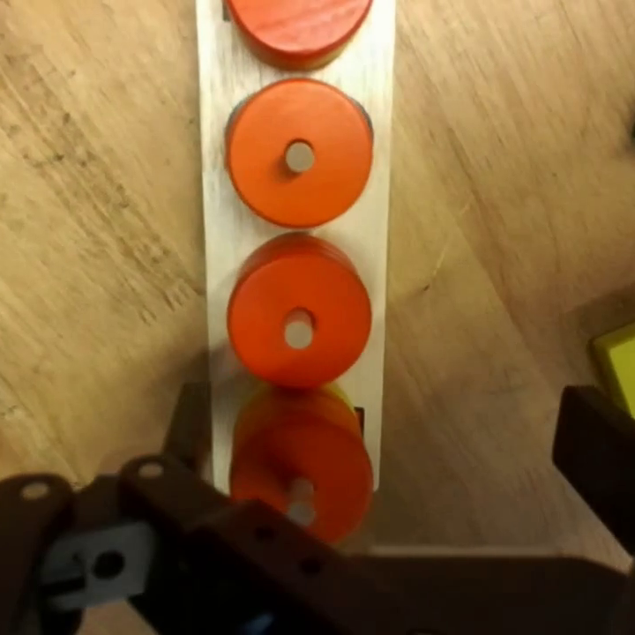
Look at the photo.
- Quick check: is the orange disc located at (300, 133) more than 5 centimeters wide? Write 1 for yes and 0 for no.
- 0
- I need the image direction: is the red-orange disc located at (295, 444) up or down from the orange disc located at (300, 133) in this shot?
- Down.
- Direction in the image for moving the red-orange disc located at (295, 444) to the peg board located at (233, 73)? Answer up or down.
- Up.
